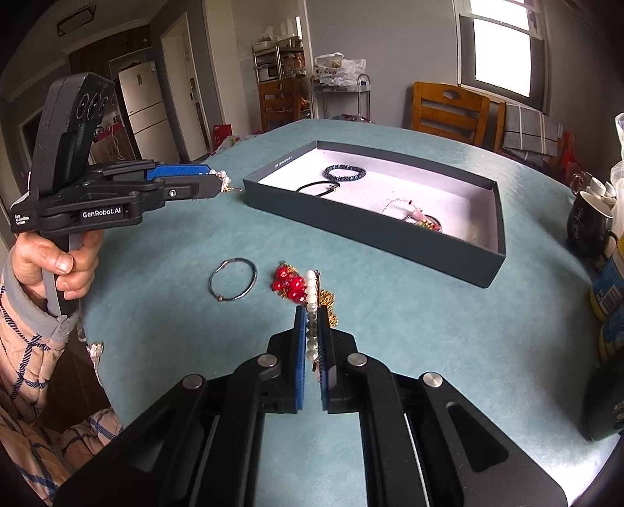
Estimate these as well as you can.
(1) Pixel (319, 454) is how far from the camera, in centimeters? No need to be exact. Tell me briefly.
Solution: Roughly 10 cm from the viewpoint.
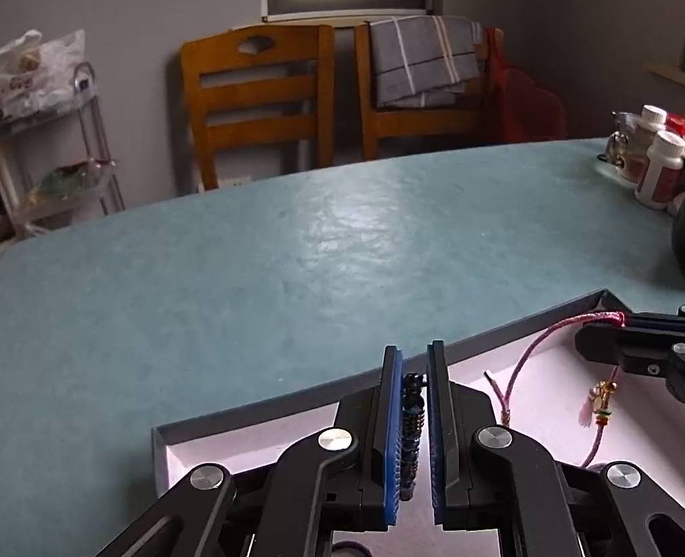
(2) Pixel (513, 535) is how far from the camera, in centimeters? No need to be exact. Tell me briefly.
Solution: Roughly 5 cm from the viewpoint.
